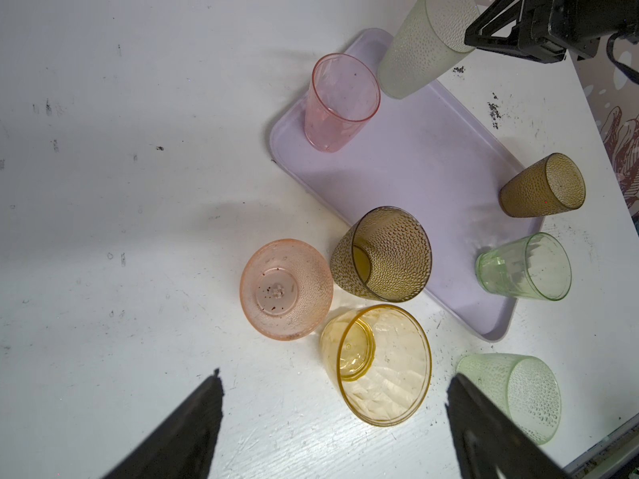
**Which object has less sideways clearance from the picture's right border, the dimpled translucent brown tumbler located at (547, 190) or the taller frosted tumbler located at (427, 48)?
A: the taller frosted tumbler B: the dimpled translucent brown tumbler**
B: the dimpled translucent brown tumbler

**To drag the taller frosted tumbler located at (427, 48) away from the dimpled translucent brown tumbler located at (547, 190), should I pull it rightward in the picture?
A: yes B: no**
B: no

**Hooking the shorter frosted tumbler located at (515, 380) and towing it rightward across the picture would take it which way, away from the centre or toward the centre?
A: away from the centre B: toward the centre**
A: away from the centre

